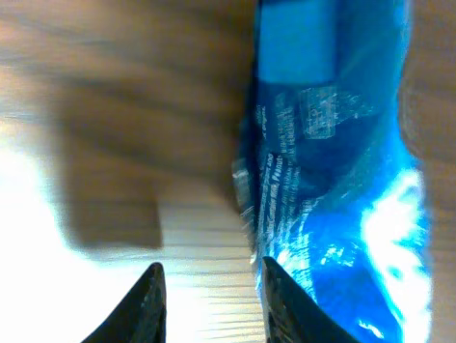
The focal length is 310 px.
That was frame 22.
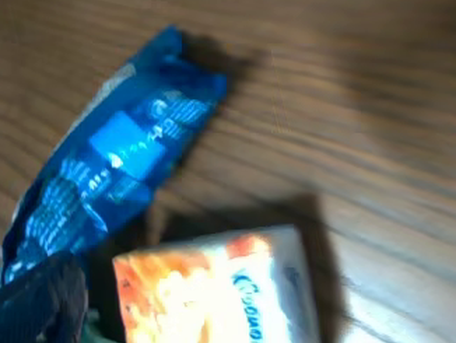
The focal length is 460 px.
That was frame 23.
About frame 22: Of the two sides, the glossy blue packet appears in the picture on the right.
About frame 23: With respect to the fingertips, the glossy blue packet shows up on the left side of the frame.
